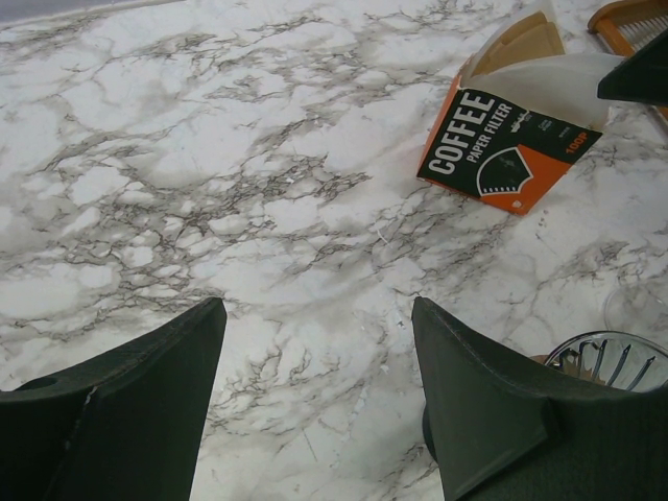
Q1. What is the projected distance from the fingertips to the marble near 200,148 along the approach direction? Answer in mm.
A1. 305mm

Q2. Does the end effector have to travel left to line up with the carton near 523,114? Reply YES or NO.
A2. NO

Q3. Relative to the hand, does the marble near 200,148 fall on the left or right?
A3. left

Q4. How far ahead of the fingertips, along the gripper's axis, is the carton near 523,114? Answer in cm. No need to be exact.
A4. 24cm

